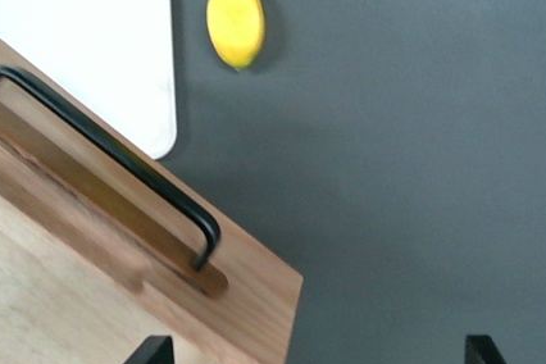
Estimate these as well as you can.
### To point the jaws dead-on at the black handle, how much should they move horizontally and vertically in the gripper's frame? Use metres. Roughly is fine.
0.14 m left and 0.09 m up

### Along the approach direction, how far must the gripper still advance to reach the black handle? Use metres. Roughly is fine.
0.08 m

